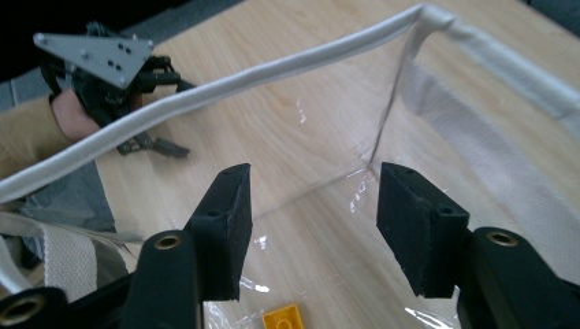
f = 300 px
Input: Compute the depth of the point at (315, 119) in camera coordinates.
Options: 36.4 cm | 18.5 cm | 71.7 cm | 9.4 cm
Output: 36.4 cm
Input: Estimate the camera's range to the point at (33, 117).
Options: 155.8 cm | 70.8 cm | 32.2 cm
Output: 32.2 cm
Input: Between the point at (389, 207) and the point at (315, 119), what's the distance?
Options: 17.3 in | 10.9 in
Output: 10.9 in
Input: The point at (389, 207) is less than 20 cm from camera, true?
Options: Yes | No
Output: Yes
